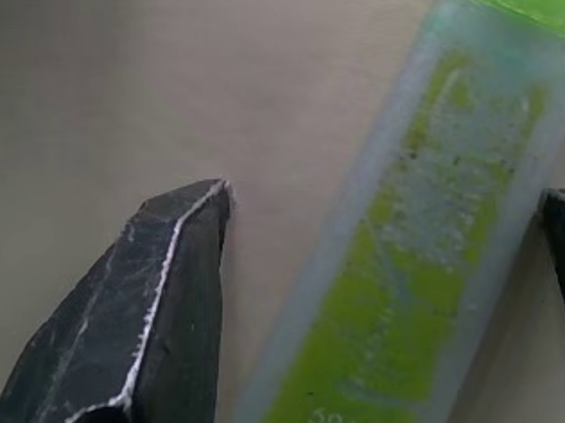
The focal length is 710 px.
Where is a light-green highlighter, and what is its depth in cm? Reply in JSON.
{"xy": [460, 221], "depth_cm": 9.3}
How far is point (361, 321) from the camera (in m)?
0.089
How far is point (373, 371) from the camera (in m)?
0.088
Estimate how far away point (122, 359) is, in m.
0.061
